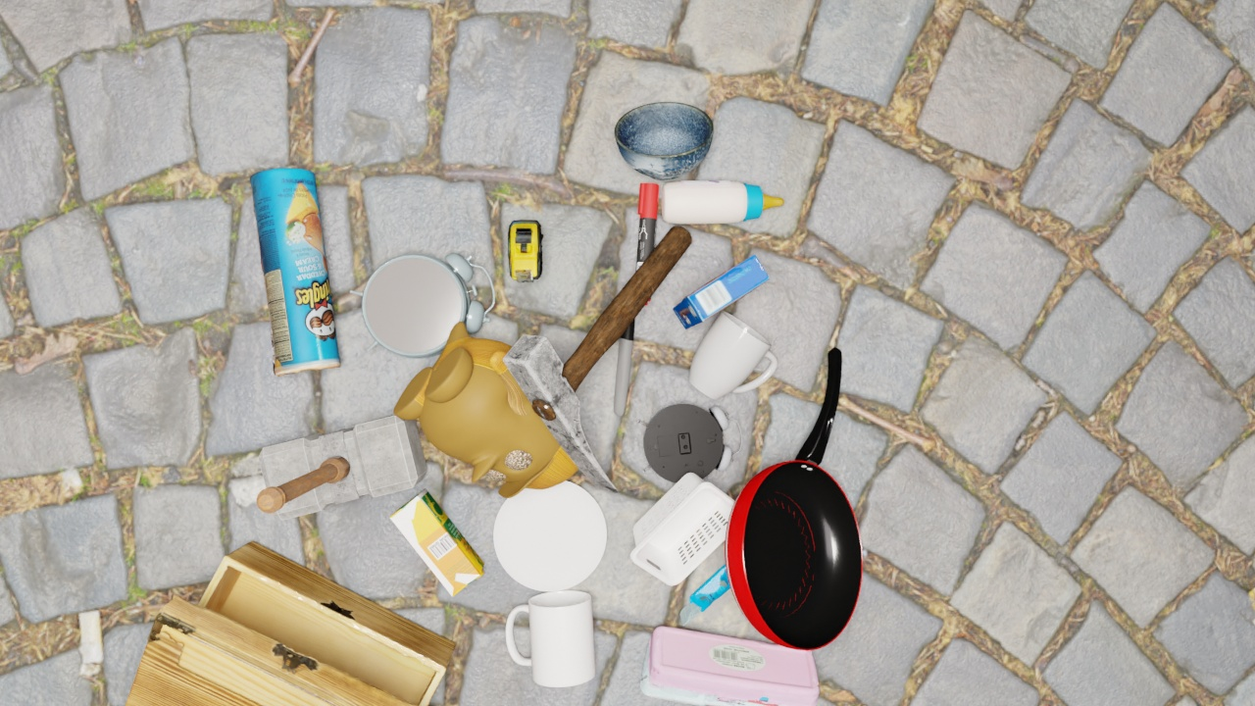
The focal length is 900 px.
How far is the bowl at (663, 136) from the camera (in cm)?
105.5
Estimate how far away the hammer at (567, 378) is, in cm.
102.8
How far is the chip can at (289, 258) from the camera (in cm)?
102.9
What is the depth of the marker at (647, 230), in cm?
108.0
